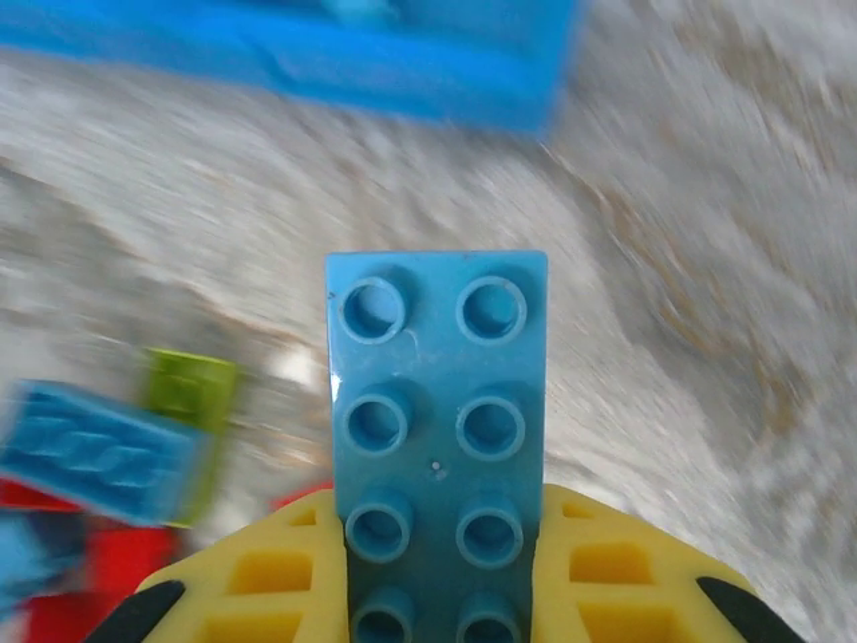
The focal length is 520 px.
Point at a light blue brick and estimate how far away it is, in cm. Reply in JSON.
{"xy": [435, 334], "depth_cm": 7.4}
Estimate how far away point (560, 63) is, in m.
0.168
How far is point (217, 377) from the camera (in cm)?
20.1
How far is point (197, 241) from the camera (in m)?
0.234
